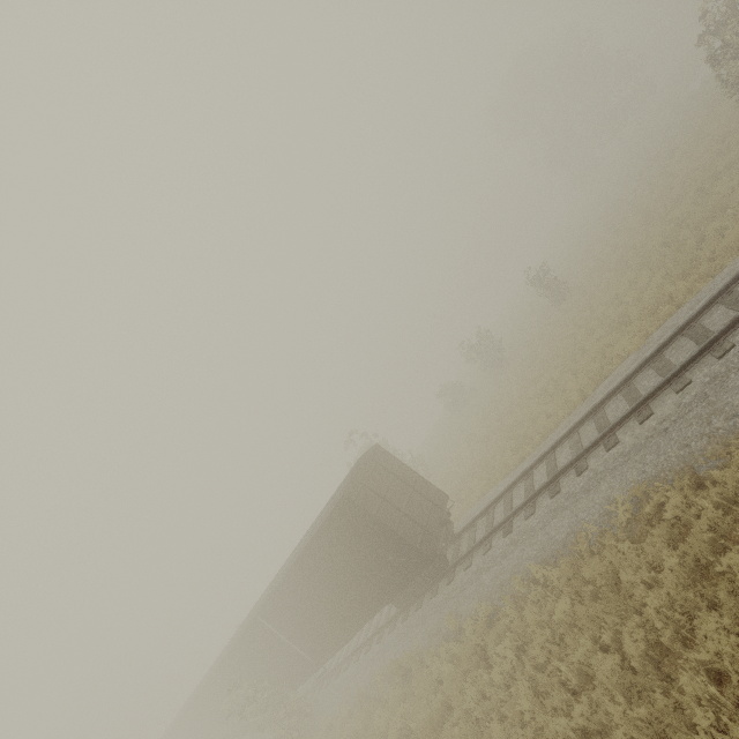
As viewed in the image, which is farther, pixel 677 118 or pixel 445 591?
pixel 677 118

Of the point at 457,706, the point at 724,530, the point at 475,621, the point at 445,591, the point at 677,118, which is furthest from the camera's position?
the point at 677,118

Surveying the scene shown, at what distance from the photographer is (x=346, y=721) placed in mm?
13820

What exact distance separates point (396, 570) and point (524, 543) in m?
4.67

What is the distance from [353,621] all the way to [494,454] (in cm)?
959

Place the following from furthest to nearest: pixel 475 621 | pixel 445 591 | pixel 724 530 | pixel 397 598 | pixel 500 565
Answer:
pixel 397 598 > pixel 445 591 > pixel 500 565 > pixel 475 621 > pixel 724 530

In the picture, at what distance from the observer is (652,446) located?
8344 mm

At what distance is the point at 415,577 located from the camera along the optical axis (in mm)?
12664

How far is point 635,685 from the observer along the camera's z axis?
6062mm

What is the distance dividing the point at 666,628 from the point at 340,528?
9316mm

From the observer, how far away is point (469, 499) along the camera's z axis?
17078 mm

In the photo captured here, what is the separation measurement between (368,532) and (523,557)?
4982 millimetres

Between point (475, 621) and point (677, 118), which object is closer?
point (475, 621)

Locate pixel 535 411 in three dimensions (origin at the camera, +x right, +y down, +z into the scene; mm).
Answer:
(7672, 1952, 17109)

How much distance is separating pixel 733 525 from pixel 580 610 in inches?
121

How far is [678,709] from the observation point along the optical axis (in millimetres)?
5016

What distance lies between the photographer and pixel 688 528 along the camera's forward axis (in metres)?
6.94

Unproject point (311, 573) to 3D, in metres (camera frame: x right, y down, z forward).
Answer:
(-2.29, 8.00, 14.51)

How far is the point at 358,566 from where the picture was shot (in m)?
13.4

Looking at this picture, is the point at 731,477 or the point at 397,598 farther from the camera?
the point at 397,598

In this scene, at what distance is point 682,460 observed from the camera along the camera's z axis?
7.52 m
